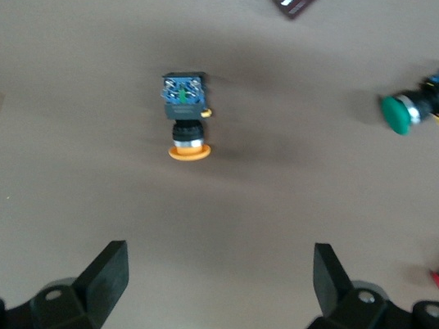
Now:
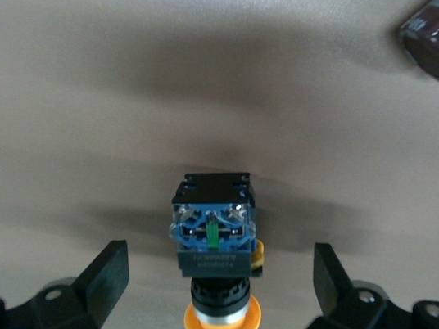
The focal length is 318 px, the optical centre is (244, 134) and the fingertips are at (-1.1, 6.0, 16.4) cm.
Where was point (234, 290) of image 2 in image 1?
[194, 129]
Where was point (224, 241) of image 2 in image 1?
[188, 99]
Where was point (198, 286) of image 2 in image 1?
[175, 127]
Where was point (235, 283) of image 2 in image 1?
[194, 125]
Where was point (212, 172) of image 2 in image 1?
[184, 71]
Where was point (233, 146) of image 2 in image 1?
[195, 57]
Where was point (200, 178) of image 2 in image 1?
[177, 72]
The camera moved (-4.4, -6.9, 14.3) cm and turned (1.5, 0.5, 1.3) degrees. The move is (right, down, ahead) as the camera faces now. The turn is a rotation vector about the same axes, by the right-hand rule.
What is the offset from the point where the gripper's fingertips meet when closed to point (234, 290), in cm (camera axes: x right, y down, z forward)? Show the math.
In image 1: (194, 129)
Lens distortion: small
Corrected for the turn = (194, 129) rotated by (-1.5, -0.5, -1.3) degrees = (191, 138)
Parallax in y = 138 - 290 = -152 px
Pixels from centre = 138 - 134 = 4 px
Depth = (focal length × move down - pixels from centre × move ahead) / parallax = (318 × (-6.9) - 4 × 14.3) / (-152) = (-2194.2 - 57.2) / (-152) = -2251.4 / (-152) = 14.8 cm
Right of the camera = (x - centre x) × depth / focal length = (234 - 244) × 14.8 / 318 = -0.5 cm
Down from the camera = (y - centre y) × depth / focal length = (290 - 134) × 14.8 / 318 = 7.3 cm
From the fingertips = (right, down, depth) - fingertips = (-0.5, 7.3, 14.8) - (-1.1, 6.0, 16.4) = (0.6, 1.3, -1.6) cm
Would closing now pinch that exact spot? maybe
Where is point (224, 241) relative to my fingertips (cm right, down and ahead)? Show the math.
In image 1: (188, 99)
Lens distortion: small
Corrected for the turn = (188, 99) rotated by (-1.5, -0.5, -1.3) degrees = (185, 109)
Parallax in y = 109 - 241 = -132 px
Pixels from centre = 109 - 134 = -25 px
Depth = (focal length × move down - pixels from centre × move ahead) / parallax = (318 × (-6.9) - (-25) × 14.3) / (-132) = (-2194.2 - (-357.5)) / (-132) = -1836.7 / (-132) = 13.9 cm
Right of the camera = (x - centre x) × depth / focal length = (224 - 244) × 13.9 / 318 = -0.9 cm
Down from the camera = (y - centre y) × depth / focal length = (241 - 134) × 13.9 / 318 = 4.7 cm
From the fingertips = (right, down, depth) - fingertips = (-0.9, 4.7, 13.9) - (-1.1, 6.0, 16.4) = (0.2, -1.3, -2.5) cm
Would closing now pinch that exact spot? maybe
